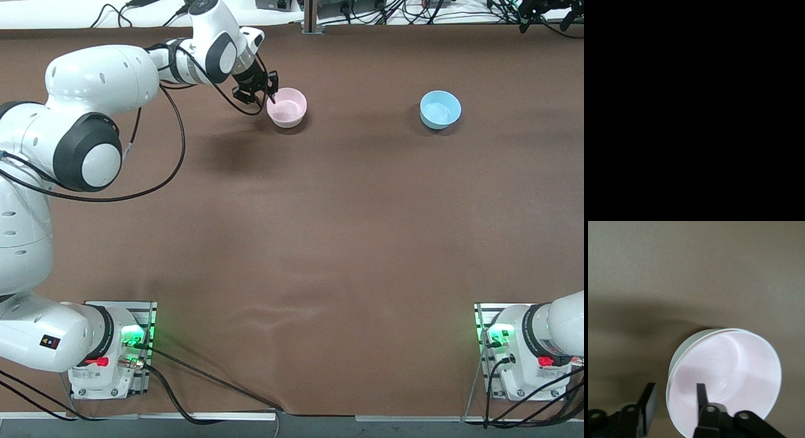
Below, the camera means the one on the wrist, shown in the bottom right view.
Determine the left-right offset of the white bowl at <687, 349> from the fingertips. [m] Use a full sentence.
Seen from the wrist camera, the white bowl at <687, 349> is offset from the fingertips by 0.010 metres to the right.
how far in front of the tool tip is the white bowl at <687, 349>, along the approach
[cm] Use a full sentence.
In the gripper's forward direction, the gap from the tips to the white bowl at <687, 349> measures 1.8 centimetres.
